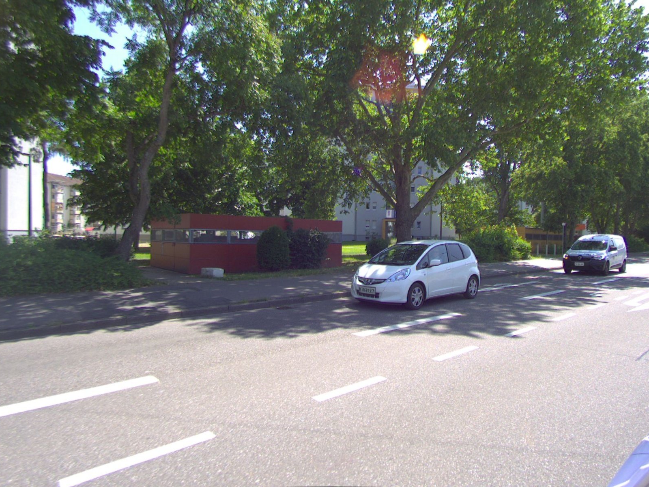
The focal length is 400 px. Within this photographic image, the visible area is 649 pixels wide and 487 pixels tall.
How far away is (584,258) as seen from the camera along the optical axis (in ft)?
57.4

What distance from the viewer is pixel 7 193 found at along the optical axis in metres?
36.6

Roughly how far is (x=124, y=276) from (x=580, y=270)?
19115 millimetres

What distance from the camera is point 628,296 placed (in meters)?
10.5

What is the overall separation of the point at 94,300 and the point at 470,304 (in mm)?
8242

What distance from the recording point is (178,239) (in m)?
16.3

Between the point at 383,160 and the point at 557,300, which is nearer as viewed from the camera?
the point at 557,300

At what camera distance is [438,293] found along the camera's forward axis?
9.38 meters

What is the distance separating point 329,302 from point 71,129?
8274 millimetres

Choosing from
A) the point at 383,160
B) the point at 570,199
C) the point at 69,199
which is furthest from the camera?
the point at 570,199

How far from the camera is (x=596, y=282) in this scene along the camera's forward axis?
14063mm

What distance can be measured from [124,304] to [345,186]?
1817cm

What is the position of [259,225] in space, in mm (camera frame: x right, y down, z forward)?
(-2763, -727, 17272)

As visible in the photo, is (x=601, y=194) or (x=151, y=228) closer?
(x=151, y=228)

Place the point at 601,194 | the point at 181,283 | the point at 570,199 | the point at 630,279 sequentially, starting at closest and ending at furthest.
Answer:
1. the point at 181,283
2. the point at 630,279
3. the point at 570,199
4. the point at 601,194

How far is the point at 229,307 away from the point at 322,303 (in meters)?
2.21

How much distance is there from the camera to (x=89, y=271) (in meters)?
10.1

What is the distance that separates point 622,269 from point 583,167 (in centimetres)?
1548

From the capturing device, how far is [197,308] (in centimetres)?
826

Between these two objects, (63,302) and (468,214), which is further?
(468,214)

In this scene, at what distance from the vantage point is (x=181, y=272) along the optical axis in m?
15.8

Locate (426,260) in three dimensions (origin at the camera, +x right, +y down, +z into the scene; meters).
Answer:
(2.41, 0.39, 9.46)

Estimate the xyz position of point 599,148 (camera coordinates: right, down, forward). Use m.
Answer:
(22.70, -7.53, 32.65)
